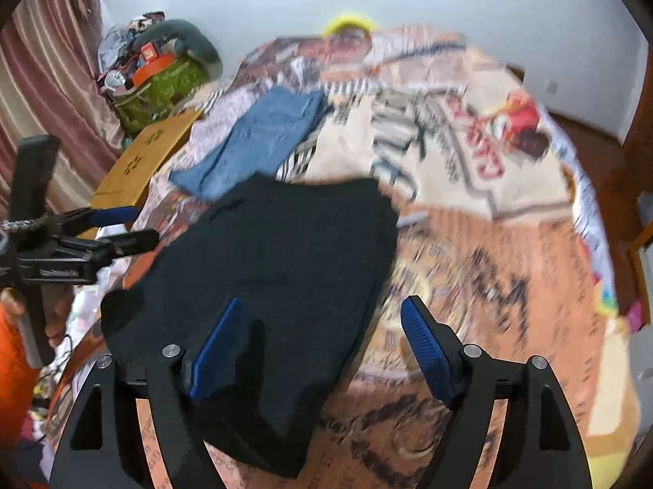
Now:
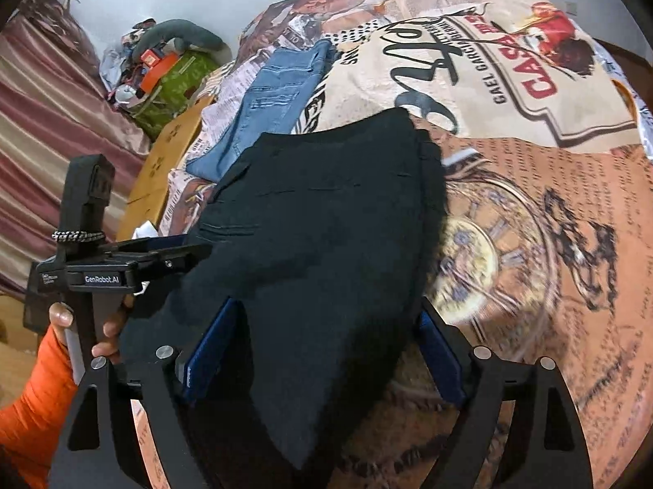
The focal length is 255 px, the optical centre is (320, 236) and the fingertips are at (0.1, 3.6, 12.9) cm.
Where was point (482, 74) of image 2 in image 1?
[445, 156]
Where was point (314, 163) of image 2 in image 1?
[305, 209]
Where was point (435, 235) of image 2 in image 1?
[387, 273]
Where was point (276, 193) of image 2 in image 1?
[265, 227]
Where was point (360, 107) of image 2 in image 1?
[343, 167]
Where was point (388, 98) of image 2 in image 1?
[367, 164]
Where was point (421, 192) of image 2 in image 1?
[381, 242]
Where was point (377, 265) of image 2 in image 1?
[342, 291]
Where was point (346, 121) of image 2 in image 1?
[330, 176]
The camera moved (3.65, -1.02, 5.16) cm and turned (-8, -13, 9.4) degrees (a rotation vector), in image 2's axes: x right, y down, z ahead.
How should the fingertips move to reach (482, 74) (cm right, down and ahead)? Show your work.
In image 1: (445, 156)
Lens distortion: too large to triangulate
Estimated depth ≈ 16.3 cm
Right of the camera ≈ 14.9 cm
Down from the camera ≈ -14.9 cm
From the fingertips = (right, down, depth) - fingertips = (14.9, -14.9, 16.3) - (0.1, 3.6, 12.9) = (14.8, -18.5, 3.4) cm
Would the fingertips close on that exact spot? no
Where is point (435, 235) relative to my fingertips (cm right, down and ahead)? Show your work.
In image 1: (387, 273)
Lens distortion: too large to triangulate
Estimated depth ≈ 12.2 cm
Right of the camera ≈ 6.0 cm
Down from the camera ≈ -0.1 cm
From the fingertips = (right, down, depth) - fingertips = (6.0, -0.1, 12.2) - (0.1, 3.6, 12.9) = (5.9, -3.7, -0.7) cm
Would the fingertips close on that exact spot? no
